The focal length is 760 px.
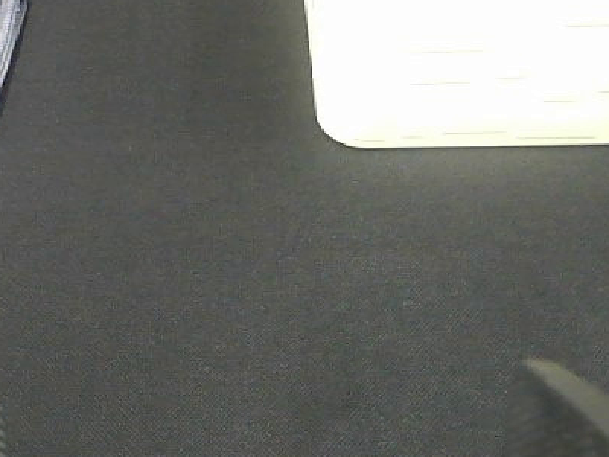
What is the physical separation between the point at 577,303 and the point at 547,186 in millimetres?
85

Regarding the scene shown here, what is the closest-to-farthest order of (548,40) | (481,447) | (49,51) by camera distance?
(481,447) < (548,40) < (49,51)

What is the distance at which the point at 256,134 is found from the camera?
0.497 metres

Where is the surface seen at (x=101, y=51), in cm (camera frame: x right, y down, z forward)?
(-14.8, -12.9, 54.6)

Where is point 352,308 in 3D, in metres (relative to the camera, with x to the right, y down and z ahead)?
(0.026, 0.043, 0.417)

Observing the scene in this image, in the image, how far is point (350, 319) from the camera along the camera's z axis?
41.2 cm

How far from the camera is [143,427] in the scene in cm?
36.9

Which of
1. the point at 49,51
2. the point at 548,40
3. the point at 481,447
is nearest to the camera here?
the point at 481,447

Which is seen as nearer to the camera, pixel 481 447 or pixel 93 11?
pixel 481 447

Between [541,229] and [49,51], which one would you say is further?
[49,51]

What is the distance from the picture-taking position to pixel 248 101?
51.8cm

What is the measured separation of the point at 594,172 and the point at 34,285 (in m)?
0.343

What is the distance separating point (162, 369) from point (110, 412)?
33 mm

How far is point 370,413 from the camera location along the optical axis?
0.379 m

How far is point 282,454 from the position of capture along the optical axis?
364 mm

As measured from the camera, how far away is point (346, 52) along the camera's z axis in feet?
1.413

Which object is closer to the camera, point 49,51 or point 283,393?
point 283,393

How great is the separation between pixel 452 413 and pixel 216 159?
21.2cm

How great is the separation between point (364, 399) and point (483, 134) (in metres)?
0.194

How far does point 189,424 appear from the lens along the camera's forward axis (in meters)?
0.371

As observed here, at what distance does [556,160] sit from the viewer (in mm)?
492

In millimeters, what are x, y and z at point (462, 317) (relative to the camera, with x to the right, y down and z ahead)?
(84, 48, 416)

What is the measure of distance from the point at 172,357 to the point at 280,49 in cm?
25.9
